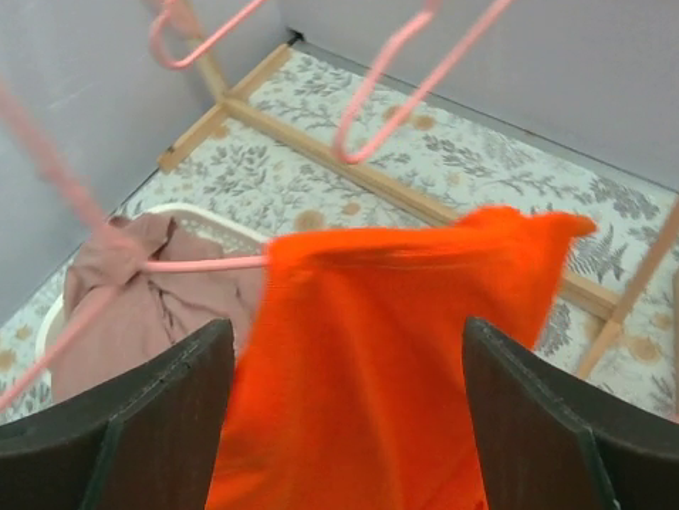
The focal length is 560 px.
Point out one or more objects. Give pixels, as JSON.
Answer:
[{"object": "t-shirt", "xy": [381, 384]}]

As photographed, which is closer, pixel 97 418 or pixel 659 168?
pixel 97 418

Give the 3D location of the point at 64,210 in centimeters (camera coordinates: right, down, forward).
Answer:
(-37.6, -6.0, 76.9)

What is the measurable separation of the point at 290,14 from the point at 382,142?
11.70 inches

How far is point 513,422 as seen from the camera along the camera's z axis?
103 mm

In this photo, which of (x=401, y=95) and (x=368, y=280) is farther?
(x=401, y=95)

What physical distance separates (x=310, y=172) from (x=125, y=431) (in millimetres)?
680

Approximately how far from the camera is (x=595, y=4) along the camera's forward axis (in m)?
0.55

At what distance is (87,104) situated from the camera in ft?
2.36

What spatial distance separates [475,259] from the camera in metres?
0.22

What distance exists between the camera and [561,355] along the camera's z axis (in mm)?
562

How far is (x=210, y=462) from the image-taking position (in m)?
0.13

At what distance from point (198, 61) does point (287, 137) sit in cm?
15.2

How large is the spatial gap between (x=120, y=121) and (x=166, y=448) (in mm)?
754

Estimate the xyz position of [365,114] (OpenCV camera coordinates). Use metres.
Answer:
(0.037, -0.197, 0.784)

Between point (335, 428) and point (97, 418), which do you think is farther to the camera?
point (335, 428)

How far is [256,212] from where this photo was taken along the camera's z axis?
730mm

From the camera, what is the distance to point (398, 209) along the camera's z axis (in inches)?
27.17
